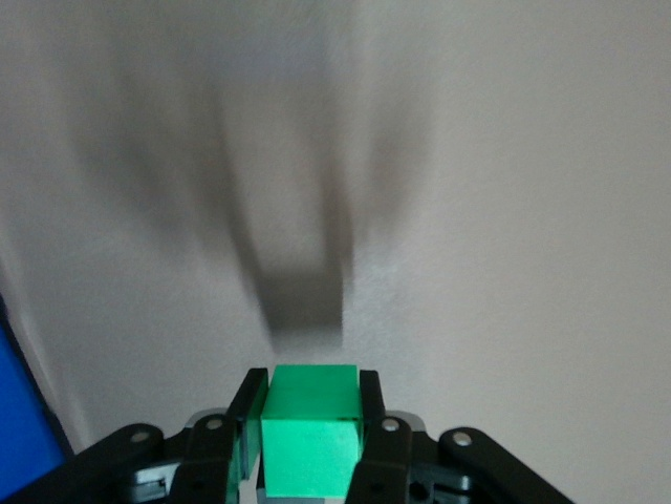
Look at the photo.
depth diff pixel 537,274 - pixel 600,70 (millimetres) = 37
depth to pixel 202,217 (millimetres) = 168
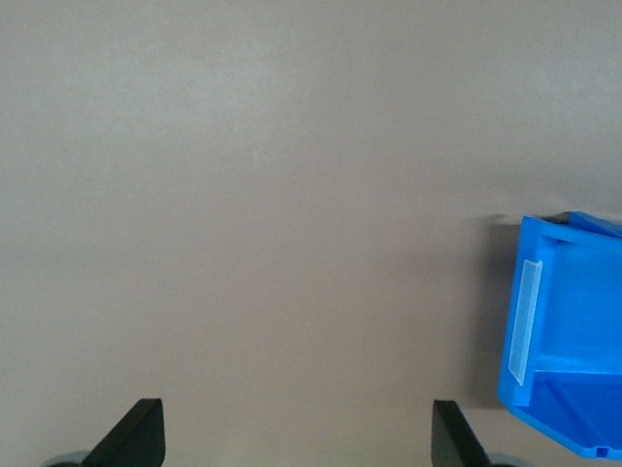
depth to pixel 46,145 (millimetres) = 603
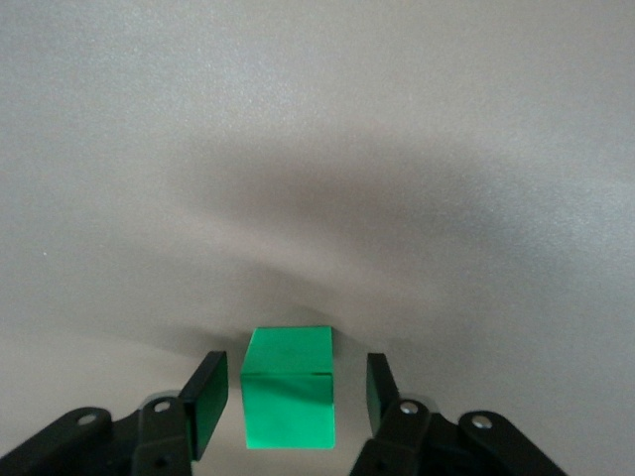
depth to pixel 312,445 (millimetres) = 138
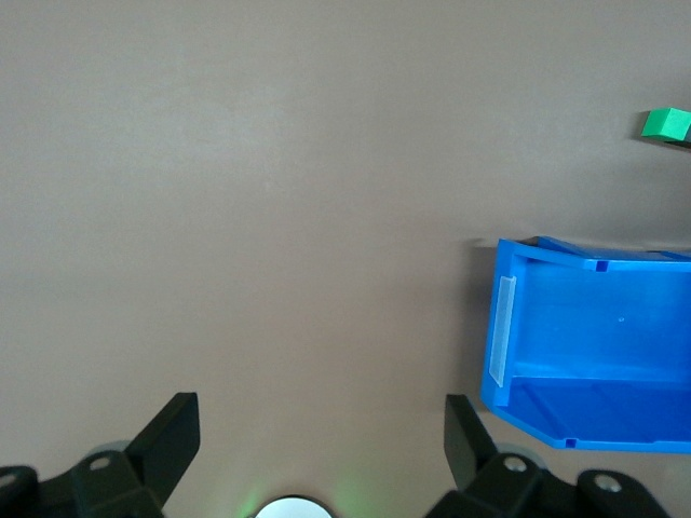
depth to pixel 633,396 (millimetres) = 602
